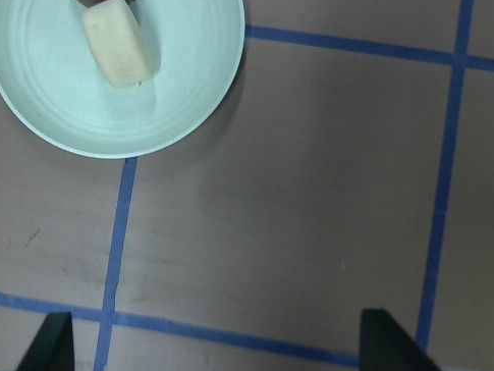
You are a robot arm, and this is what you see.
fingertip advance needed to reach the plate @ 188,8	233 mm
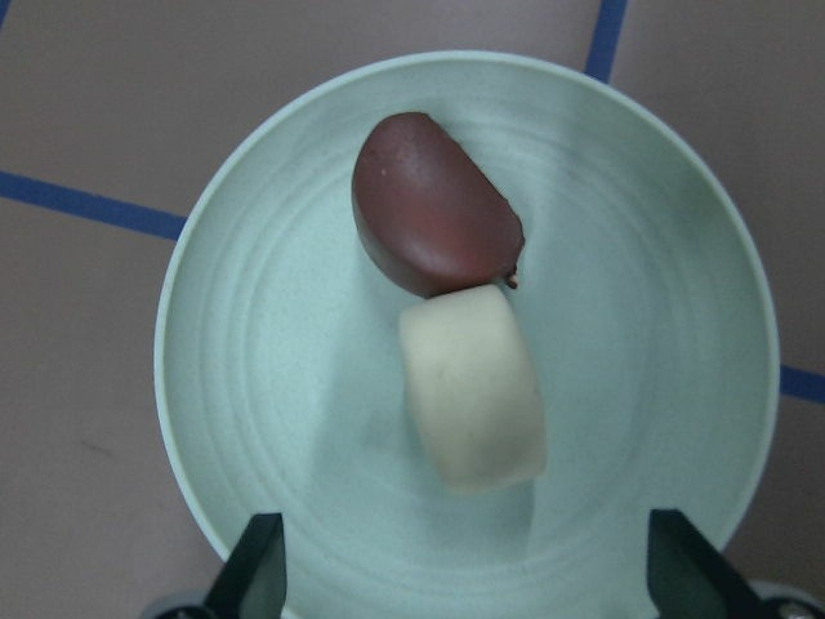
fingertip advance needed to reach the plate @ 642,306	57 mm
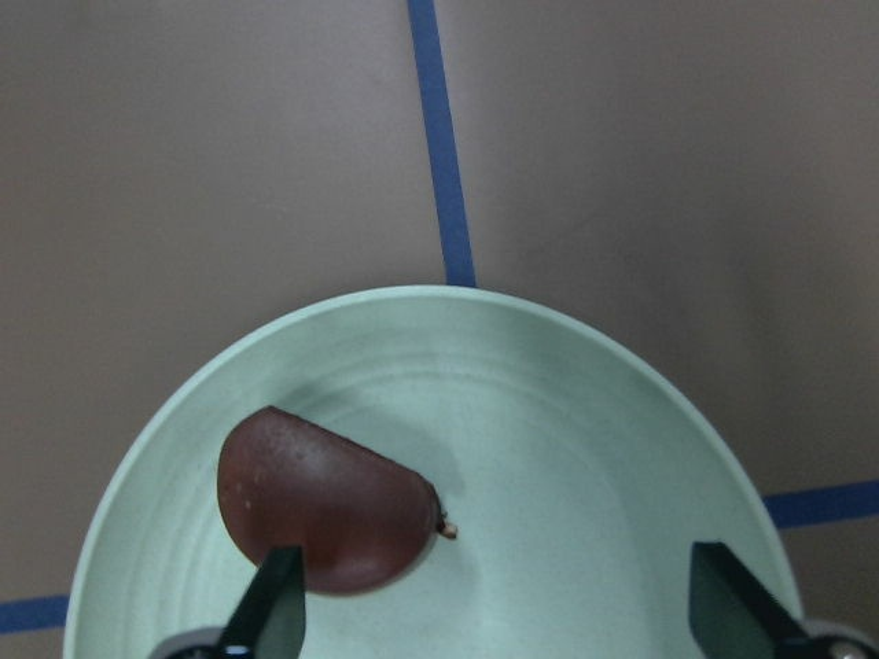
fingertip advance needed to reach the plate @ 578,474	35 mm
